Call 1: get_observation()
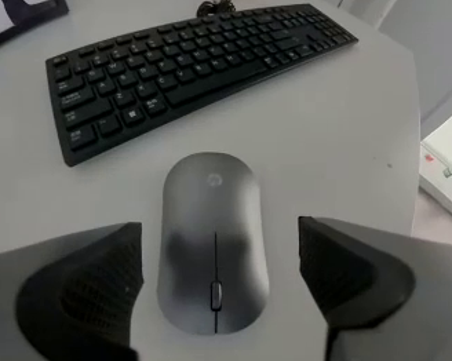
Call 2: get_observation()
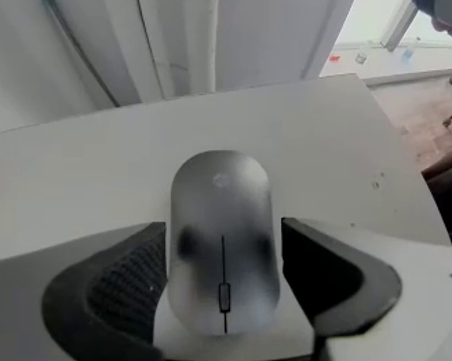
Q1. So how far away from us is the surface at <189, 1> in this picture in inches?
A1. 12.7 in or so.

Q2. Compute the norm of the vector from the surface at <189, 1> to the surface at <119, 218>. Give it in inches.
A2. I'd say 17.3 in.

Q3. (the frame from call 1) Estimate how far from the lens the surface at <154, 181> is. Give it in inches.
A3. The camera is 5.7 in from the surface at <154, 181>.

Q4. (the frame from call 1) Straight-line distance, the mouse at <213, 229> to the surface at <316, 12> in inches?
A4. Somewhere around 15.2 in.

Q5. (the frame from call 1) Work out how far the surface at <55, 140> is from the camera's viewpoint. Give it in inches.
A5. That's 5.4 in.

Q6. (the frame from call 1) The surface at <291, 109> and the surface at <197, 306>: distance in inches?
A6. I'd say 7.0 in.

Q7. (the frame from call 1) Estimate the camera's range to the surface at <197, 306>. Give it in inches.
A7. 3.7 in.

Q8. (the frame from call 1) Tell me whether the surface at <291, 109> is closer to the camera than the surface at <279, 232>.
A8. No.

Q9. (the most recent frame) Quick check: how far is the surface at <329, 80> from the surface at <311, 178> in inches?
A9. The distance is about 4.4 in.

